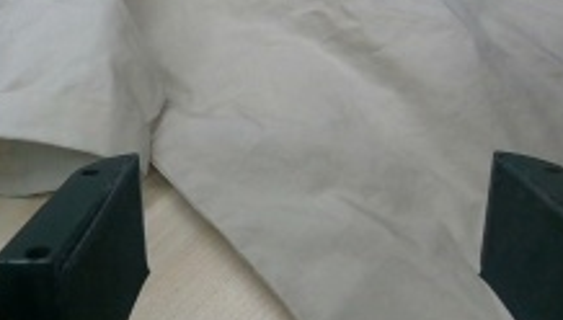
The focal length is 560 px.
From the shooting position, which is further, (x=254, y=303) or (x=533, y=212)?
(x=254, y=303)

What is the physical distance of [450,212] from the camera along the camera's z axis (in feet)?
0.605

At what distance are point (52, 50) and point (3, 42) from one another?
0.027 metres

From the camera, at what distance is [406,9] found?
0.815ft

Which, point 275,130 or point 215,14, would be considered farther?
point 215,14

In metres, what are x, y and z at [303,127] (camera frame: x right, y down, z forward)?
(0.008, -0.012, 0.211)

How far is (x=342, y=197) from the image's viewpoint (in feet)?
0.627

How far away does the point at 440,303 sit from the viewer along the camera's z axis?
166 millimetres

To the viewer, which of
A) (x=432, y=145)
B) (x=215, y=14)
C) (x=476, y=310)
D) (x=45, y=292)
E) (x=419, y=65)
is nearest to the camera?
(x=45, y=292)

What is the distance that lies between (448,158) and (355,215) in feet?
0.132

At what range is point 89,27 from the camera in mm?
208

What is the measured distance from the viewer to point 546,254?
3.29 inches

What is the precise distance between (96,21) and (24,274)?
6.39 inches

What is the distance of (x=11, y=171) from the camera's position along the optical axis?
202mm

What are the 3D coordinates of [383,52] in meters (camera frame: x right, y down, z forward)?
(0.042, -0.044, 0.232)

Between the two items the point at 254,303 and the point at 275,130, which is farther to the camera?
the point at 275,130

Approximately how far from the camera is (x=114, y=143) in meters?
0.193

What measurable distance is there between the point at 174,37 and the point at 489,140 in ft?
0.459

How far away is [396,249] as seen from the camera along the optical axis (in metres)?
0.178

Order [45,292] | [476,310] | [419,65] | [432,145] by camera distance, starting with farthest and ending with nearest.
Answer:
[419,65]
[432,145]
[476,310]
[45,292]

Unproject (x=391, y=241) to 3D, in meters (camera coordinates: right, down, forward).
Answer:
(0.035, 0.026, 0.179)

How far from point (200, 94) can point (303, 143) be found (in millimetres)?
50

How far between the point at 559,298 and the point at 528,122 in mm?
137
